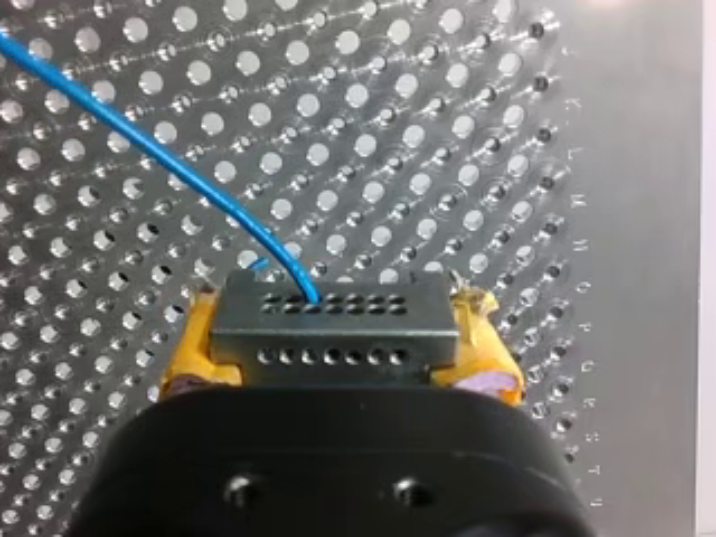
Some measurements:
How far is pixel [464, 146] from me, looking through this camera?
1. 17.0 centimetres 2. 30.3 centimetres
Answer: 2
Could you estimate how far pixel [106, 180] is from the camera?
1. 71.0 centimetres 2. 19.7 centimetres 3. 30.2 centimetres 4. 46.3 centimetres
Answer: 3
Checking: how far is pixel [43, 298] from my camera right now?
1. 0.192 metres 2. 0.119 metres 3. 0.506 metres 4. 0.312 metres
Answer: 4
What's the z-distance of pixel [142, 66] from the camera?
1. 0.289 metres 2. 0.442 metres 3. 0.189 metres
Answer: 1
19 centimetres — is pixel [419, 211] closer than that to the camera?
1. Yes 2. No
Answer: 2
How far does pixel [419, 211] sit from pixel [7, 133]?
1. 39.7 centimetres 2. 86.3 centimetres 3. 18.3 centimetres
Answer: 3
